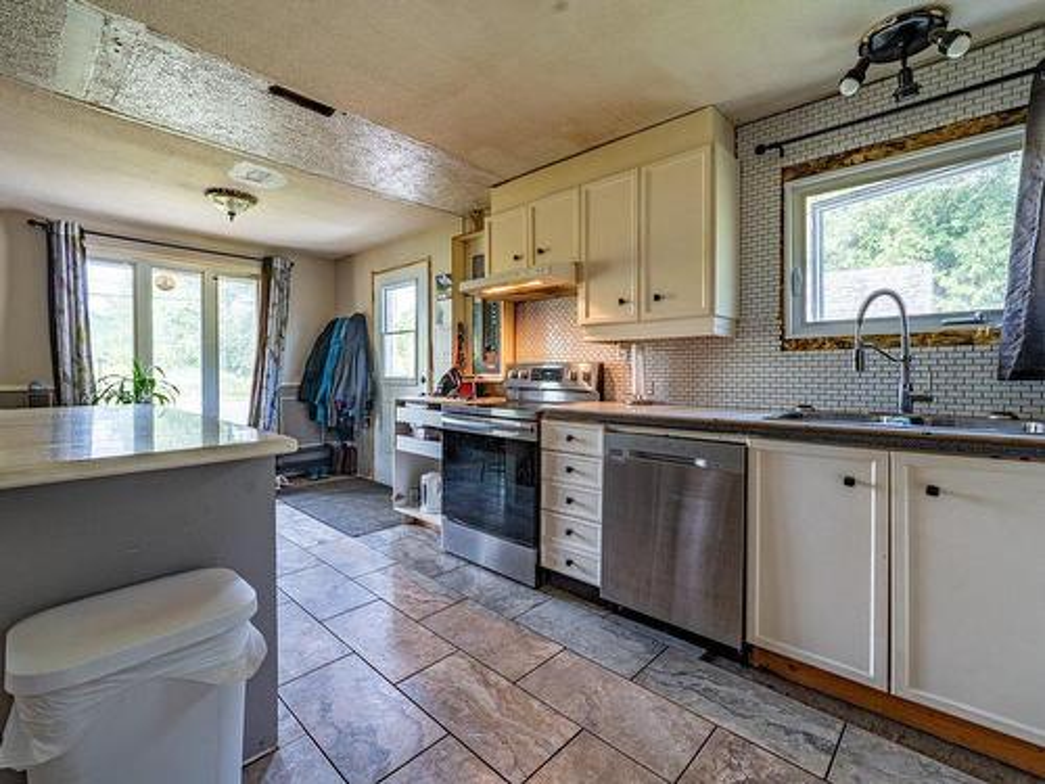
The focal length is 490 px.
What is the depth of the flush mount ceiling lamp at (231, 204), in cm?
335.7
